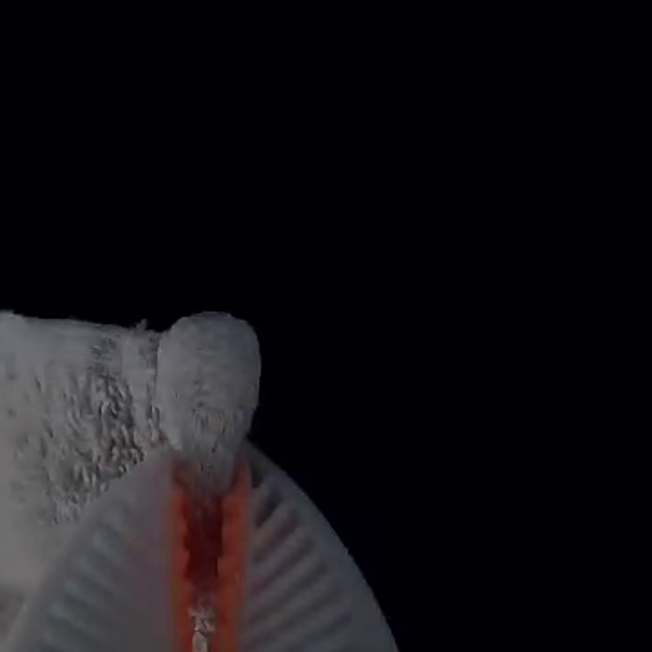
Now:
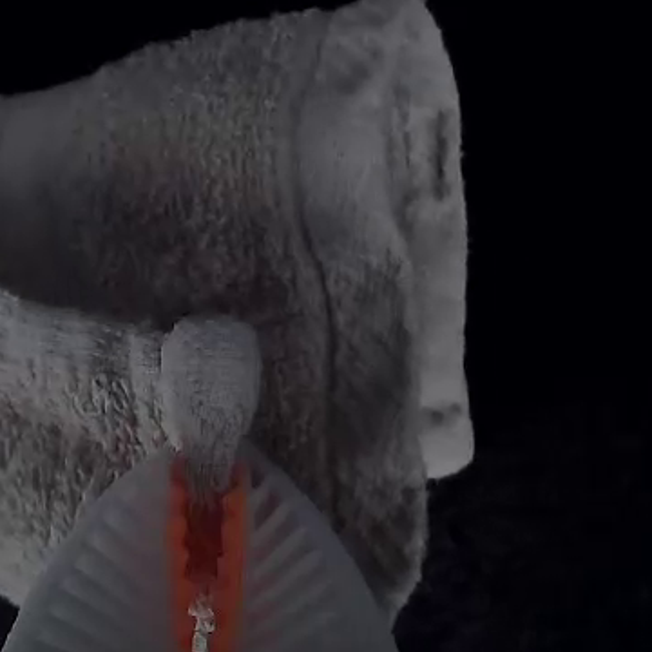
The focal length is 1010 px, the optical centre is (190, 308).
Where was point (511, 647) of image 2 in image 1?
out of view
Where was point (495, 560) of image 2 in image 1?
out of view
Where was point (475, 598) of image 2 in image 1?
out of view
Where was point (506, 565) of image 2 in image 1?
out of view
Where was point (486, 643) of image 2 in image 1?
out of view
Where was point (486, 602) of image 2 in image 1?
out of view
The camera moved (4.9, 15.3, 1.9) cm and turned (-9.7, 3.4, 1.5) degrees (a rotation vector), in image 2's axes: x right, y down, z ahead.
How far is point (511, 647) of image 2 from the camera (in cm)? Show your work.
Match in image 1: out of view, so can't triangulate
Depth ≈ 18.8 cm
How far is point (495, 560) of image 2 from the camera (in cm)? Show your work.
Match in image 1: out of view, so can't triangulate
Depth ≈ 18.7 cm
